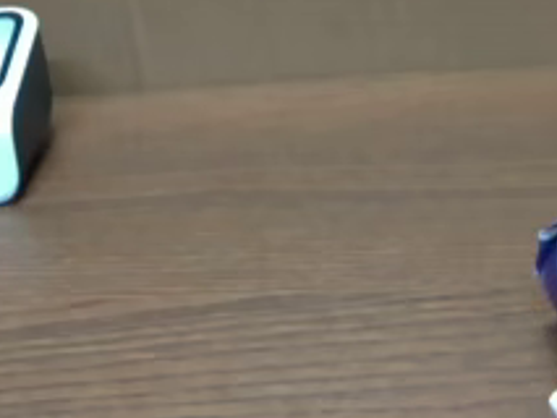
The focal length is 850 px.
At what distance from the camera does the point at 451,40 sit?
0.61 meters

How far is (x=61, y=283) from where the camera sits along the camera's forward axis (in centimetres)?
44.0

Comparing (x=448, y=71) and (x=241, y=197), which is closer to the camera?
(x=241, y=197)

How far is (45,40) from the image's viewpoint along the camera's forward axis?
0.64m

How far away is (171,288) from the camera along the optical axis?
427 millimetres

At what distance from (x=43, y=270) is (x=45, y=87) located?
0.17m

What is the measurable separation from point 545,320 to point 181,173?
23.7 centimetres

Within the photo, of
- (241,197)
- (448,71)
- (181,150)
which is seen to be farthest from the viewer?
(448,71)

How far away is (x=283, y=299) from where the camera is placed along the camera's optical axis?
413mm

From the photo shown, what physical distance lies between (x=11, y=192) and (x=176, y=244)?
4.85 inches

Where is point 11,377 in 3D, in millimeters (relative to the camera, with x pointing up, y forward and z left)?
(-74, 381, 119)

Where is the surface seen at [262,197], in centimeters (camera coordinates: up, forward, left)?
(0.8, 49.3, 1.0)

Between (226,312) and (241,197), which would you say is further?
(241,197)

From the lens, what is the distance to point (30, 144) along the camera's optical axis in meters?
0.54

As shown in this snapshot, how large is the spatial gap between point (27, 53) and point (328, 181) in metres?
0.21

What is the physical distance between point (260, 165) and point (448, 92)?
154 millimetres

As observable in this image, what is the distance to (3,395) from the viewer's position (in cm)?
37.2

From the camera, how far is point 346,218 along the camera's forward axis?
1.528ft

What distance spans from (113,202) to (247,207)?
0.268 ft

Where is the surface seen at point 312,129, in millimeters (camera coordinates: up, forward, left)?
(53, 559, -22)

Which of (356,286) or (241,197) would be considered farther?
(241,197)

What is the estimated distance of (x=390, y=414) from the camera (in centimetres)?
34.5

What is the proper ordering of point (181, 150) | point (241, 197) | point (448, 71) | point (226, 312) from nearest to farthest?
point (226, 312) < point (241, 197) < point (181, 150) < point (448, 71)
